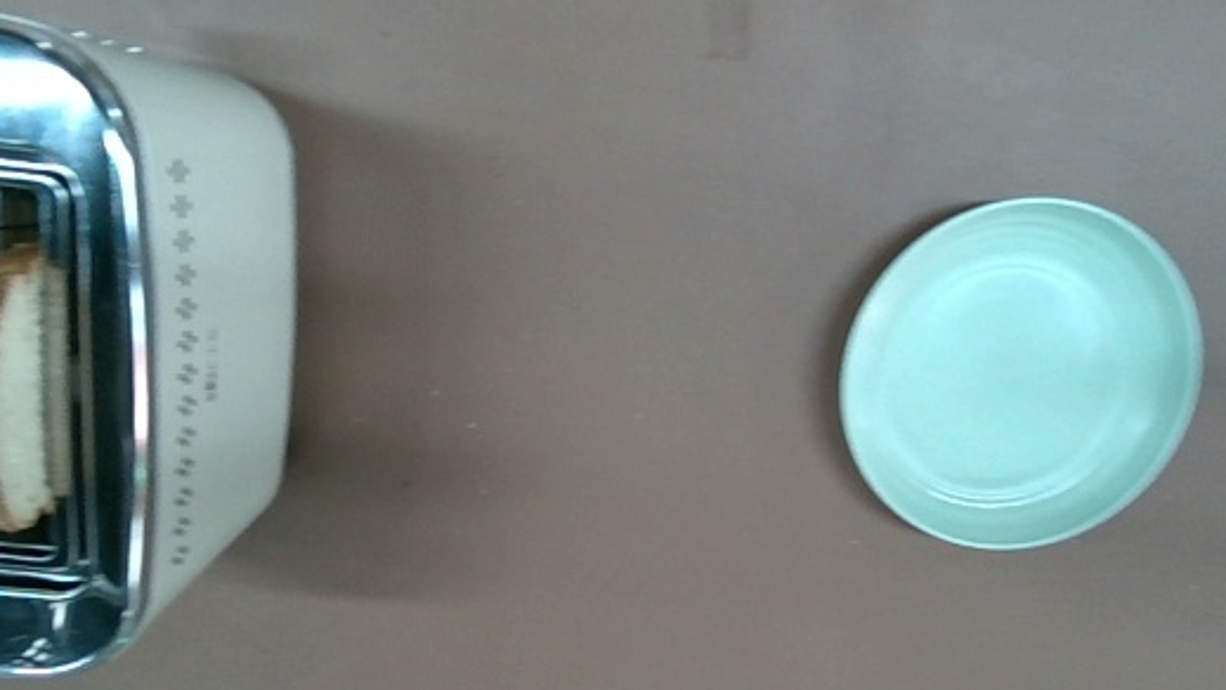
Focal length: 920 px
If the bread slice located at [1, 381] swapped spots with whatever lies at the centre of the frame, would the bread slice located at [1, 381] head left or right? right
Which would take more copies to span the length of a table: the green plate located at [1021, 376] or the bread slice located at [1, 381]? the bread slice
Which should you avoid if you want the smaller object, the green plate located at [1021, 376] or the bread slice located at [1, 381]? the green plate
